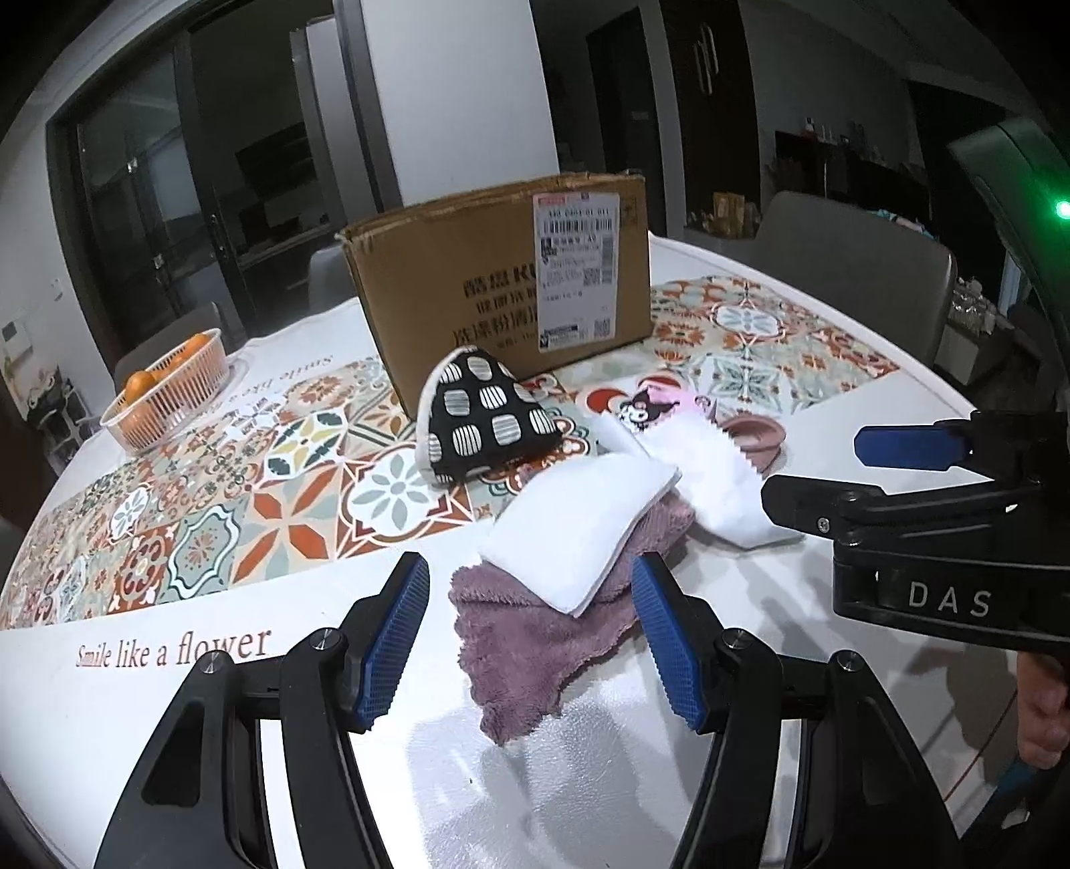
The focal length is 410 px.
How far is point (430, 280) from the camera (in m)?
0.250
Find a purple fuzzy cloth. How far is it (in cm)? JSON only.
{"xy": [521, 650], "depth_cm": 16.0}
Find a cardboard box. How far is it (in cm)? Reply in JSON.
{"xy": [447, 273], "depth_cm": 25.2}
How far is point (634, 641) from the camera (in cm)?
16.2
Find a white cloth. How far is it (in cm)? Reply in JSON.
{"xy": [559, 538], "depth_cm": 17.0}
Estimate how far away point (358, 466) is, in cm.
28.5
